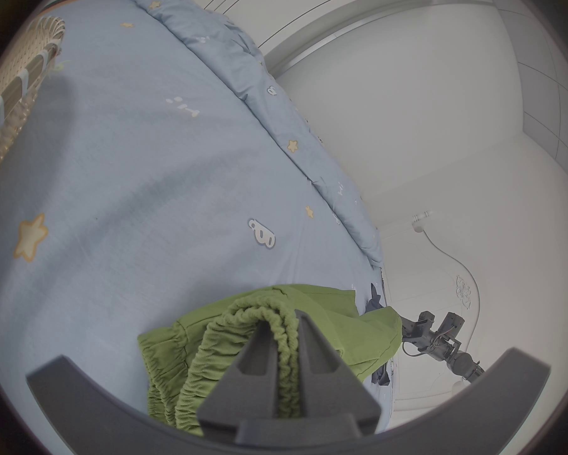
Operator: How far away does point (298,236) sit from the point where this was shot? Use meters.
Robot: The camera is 0.311 meters from point (298,236).
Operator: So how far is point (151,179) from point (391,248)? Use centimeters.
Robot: Looks like 148.6 centimeters.
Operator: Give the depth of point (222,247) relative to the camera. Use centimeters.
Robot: That's 16.9 centimeters.
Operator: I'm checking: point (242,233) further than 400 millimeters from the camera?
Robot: no
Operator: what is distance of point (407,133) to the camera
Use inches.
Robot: The camera is 44.0 inches from point (407,133).
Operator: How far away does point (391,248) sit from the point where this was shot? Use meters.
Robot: It's roughly 1.194 meters from the lens.
